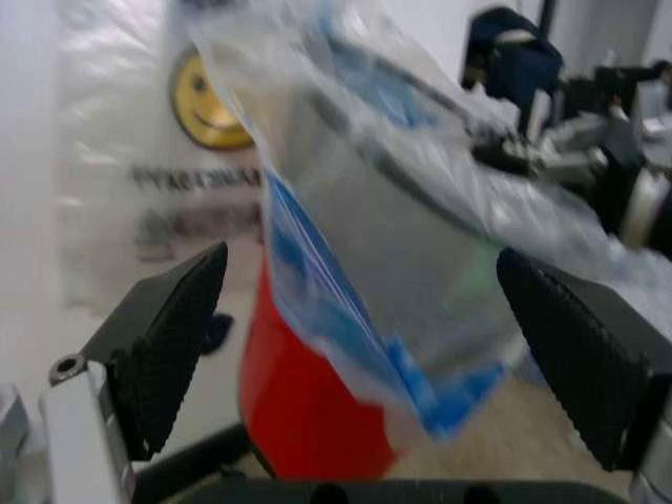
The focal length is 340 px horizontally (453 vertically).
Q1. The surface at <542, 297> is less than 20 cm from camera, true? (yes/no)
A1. Yes.

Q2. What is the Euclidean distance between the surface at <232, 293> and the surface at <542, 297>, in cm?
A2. 41.8 cm.

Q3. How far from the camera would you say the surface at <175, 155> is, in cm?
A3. 36.5 cm.

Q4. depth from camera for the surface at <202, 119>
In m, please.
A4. 0.378 m.

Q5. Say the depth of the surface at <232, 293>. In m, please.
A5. 0.466 m.

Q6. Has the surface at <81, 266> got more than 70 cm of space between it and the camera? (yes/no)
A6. No.

